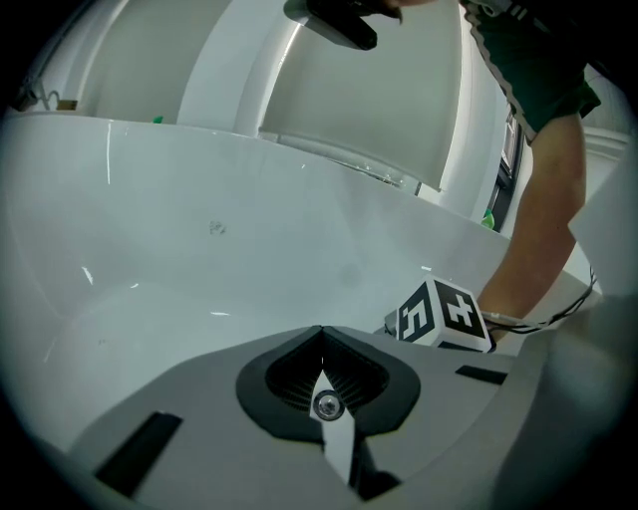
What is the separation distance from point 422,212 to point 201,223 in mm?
482

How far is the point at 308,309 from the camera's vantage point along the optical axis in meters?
0.344

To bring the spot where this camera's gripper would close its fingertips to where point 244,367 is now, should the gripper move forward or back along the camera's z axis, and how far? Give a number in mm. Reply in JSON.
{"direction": "back", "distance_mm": 57}

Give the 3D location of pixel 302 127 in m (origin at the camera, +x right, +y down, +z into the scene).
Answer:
(-0.060, -0.435, 0.419)

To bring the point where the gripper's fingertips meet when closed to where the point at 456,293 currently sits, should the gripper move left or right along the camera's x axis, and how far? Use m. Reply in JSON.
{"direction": "right", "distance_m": 0.128}

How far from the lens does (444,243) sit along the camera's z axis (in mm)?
294

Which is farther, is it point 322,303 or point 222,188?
point 322,303

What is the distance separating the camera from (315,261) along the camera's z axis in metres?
0.317

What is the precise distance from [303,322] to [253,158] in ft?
1.245

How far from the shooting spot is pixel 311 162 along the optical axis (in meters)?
0.263

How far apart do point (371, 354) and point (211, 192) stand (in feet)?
1.213

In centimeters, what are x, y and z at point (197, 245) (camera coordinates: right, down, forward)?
(-28.1, -2.1, 29.1)

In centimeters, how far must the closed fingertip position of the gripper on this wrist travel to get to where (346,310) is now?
26.0

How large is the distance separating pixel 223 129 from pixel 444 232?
1.982 ft

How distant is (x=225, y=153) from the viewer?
24.3 cm

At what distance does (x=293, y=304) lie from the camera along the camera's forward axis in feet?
1.112

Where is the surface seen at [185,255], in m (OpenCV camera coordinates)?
(-0.325, 0.002, 0.295)

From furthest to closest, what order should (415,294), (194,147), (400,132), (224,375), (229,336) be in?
(400,132), (229,336), (194,147), (415,294), (224,375)

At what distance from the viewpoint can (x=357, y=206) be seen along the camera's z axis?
29.0 centimetres

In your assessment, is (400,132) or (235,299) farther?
(400,132)

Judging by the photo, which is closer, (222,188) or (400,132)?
(222,188)

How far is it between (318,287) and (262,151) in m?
0.306

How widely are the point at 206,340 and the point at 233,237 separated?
0.272 m

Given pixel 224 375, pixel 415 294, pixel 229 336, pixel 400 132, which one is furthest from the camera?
pixel 400 132

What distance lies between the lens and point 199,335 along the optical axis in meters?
0.293

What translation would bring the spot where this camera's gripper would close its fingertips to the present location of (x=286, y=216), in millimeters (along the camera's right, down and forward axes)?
(-74, -129, 179)

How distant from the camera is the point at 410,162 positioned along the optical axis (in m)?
0.473
